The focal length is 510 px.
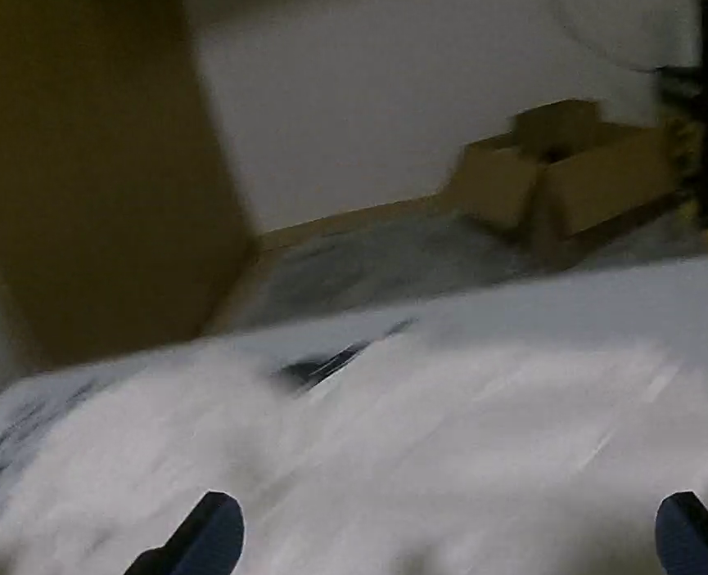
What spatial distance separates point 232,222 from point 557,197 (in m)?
0.978

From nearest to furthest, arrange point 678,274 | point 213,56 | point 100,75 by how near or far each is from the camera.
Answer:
1. point 678,274
2. point 100,75
3. point 213,56

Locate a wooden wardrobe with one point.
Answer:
[44,84]

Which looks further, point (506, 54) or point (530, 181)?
point (506, 54)

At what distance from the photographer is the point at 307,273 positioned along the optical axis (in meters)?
1.478

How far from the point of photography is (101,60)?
3.215 ft

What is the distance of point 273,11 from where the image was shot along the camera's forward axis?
1.477 m

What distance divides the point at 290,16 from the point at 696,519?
5.646ft

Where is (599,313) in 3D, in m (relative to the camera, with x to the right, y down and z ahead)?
(0.171, 0.016, 0.320)

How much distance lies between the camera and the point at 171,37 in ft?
4.203

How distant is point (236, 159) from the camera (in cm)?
166.9

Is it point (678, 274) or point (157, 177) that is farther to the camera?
point (157, 177)

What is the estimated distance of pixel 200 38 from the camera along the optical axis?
1.528 m

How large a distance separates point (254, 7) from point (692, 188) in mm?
1466

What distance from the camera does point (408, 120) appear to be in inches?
62.27

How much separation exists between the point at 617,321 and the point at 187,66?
1.447 m

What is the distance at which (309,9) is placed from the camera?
145.7 cm

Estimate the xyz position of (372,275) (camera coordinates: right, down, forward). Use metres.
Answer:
(0.047, -0.033, 1.330)
